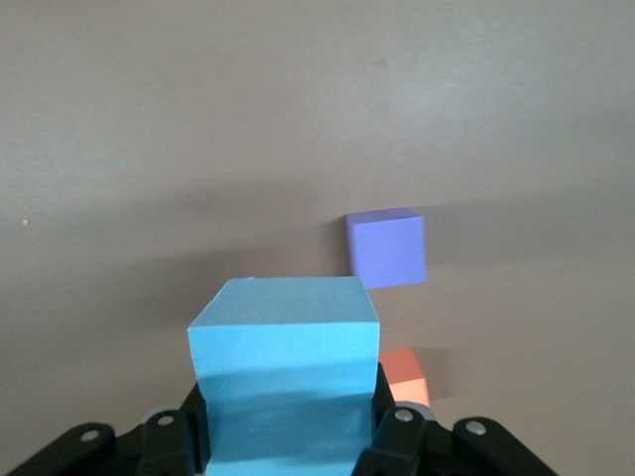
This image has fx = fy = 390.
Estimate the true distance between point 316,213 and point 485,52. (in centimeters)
21.6 cm
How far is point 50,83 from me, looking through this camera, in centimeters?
34.7 cm
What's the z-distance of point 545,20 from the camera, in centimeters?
34.4 cm
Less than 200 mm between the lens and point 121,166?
no
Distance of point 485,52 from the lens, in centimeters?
34.9 cm
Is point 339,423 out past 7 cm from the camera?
yes
